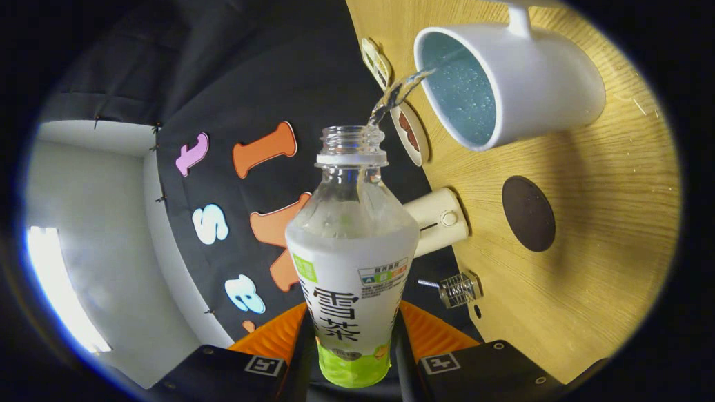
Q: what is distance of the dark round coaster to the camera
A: Approx. 18.5 cm
